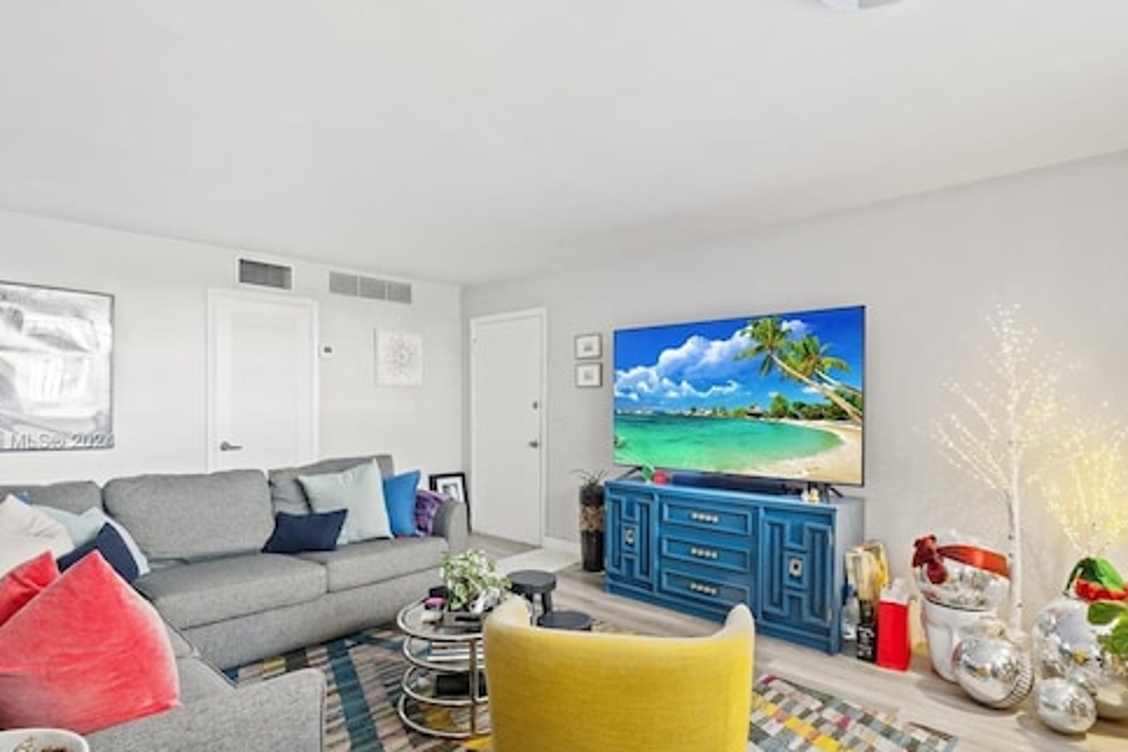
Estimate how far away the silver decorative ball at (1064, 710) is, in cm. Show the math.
Edges: (1033, 707), (1096, 707)
True size ≈ 23.9 cm
Apparent size = 1096 - 1033 = 63 px
Focal length ≈ 630 px
Depth = focal length × true size / apparent size = 630 × 23.9 / 63 = 239.0 cm
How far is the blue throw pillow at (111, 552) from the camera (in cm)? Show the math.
Edges: (62, 571), (119, 525)
True size ≈ 32.7 cm
Apparent size = √((119 - 62)² + (571 - 525)²) = 73 px
Depth = focal length × true size / apparent size = 630 × 32.7 / 73 = 282.2 cm
